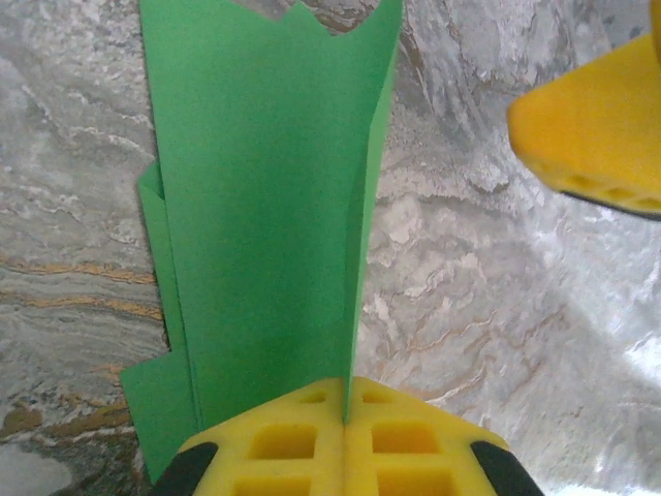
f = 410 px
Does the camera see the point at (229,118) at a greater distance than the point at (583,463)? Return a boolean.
false
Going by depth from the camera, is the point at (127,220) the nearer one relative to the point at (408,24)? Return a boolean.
true
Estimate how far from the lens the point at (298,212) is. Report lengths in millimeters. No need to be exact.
about 121mm
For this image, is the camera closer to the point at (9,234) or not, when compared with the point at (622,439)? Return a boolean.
true
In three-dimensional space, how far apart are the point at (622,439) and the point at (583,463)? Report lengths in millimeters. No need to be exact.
about 58mm
